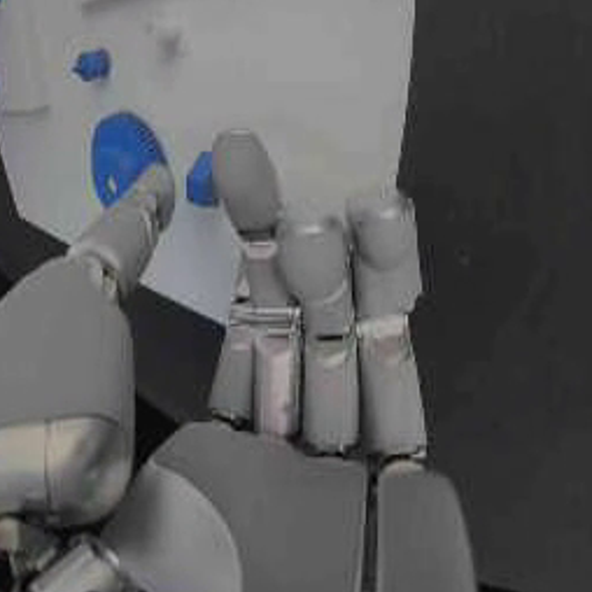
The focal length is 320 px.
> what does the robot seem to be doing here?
reaching for a blue part
> Can you tell me which is farther away, the small blue peg at (201, 175) or the spot at (82, 136)? Answer in a sentence.
Out of the small blue peg at (201, 175) and the spot at (82, 136), the one further from the camera is the spot at (82, 136).
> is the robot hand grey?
yes, it's grey
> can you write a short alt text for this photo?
a grey robotic hand reaches toward blue parts on a pale surface.
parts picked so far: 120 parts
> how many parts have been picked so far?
120 parts
